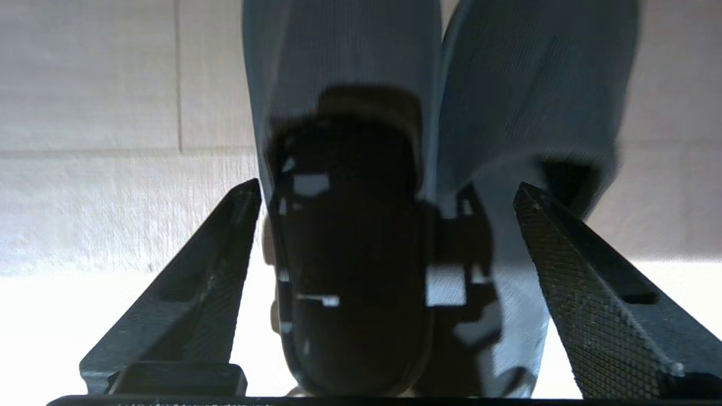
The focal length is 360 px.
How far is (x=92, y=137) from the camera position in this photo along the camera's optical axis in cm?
19.0

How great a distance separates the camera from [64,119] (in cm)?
18.9

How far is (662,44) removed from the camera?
216mm

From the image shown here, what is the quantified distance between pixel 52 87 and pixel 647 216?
34.2 centimetres

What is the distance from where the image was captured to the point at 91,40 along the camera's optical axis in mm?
189

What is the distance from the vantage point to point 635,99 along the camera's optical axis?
0.705 ft

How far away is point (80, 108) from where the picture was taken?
0.621 feet

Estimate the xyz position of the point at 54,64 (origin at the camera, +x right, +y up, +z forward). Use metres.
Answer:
(-0.159, 0.073, 0.188)

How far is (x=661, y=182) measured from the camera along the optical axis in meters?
0.218

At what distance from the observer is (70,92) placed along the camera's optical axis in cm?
18.9

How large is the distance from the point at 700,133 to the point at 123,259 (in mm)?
343

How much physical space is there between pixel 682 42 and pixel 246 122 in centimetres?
26.3

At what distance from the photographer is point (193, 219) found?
0.195 metres

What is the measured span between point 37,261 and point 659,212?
352 millimetres

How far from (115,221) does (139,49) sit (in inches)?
3.62

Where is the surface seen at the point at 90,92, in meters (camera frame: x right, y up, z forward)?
(-0.142, 0.058, 0.190)

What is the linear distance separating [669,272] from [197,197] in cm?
28.1

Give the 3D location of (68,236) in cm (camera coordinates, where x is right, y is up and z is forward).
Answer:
(-15.4, -1.7, 19.0)
